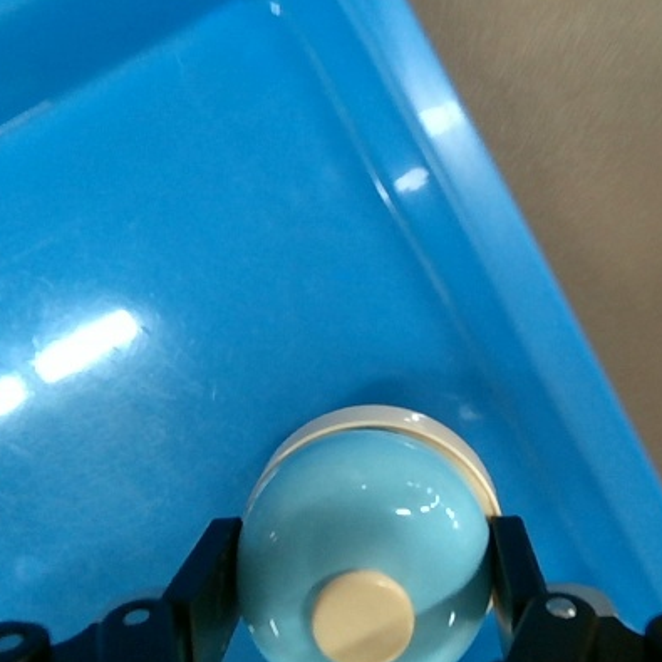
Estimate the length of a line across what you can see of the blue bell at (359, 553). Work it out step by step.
True span ≈ 5.3 cm
Opposite edges: (239, 543), (488, 565)
Apparent span = sqrt((488 - 239)^2 + (565 - 543)^2) = 250 px
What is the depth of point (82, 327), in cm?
17.9
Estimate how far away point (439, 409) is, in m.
0.185
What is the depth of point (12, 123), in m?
0.172
